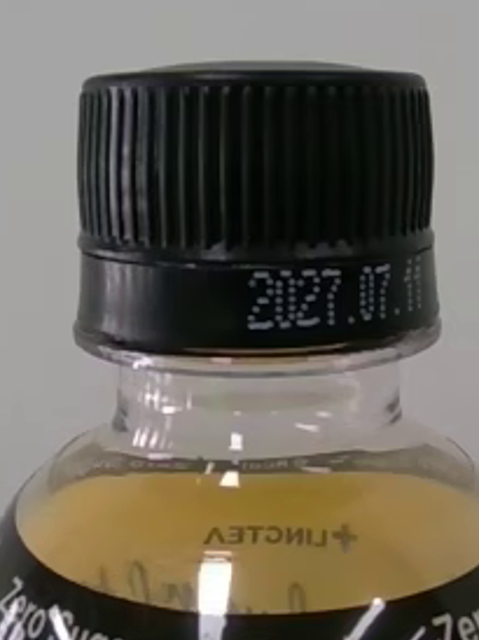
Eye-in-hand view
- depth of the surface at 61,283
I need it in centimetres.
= 29.6
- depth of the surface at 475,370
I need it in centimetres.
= 27.3
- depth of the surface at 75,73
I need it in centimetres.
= 29.2
